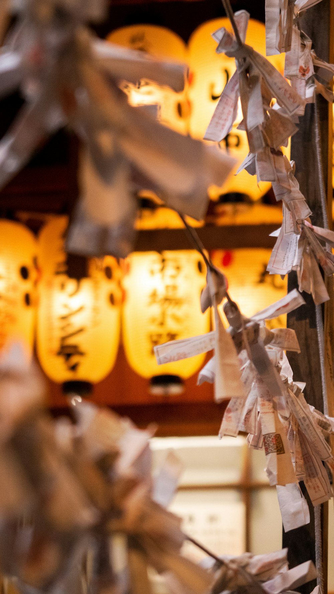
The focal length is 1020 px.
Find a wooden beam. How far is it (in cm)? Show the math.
Position in the image: (207, 237)
Edge pixels: (135, 242), (274, 237)
Size in pixels = √((274 - 135)² + (242 - 237)²) = 139 px
Actual size ≈ 36.3 cm
Distance from the camera = focal length · actual size / size in pixels = 1020 · 36.3 / 139 = 266.4 cm
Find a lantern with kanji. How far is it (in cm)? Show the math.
Position in the image: (211, 91)
Edge pixels: (213, 19), (234, 190)
Size in pixels = √((234 - 213)² + (190 - 19)²) = 172 px
Actual size ≈ 45.9 cm
Distance from the camera = focal length · actual size / size in pixels = 1020 · 45.9 / 172 = 272.2 cm
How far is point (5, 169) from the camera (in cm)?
114.5
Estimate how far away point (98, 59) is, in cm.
114.9
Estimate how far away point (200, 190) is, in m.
1.156
